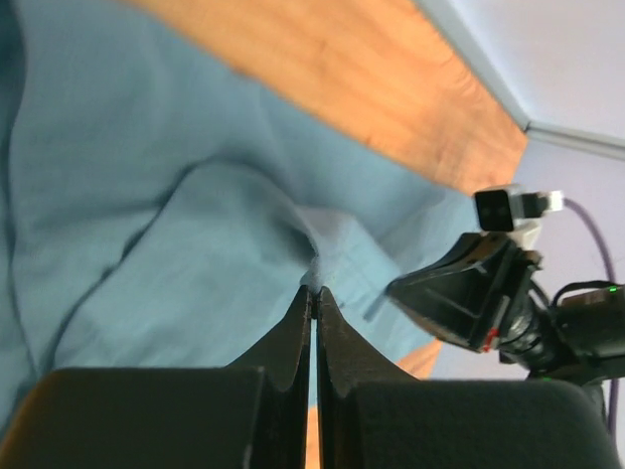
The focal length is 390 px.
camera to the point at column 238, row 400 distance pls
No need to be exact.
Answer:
approx. 32 millimetres
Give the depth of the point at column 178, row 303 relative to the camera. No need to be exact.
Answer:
approx. 205 millimetres
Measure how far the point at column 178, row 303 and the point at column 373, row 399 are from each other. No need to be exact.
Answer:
approx. 191 millimetres
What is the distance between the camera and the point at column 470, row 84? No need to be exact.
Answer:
approx. 408 millimetres
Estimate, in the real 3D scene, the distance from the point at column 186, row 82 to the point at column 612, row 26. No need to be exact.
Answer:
approx. 332 millimetres
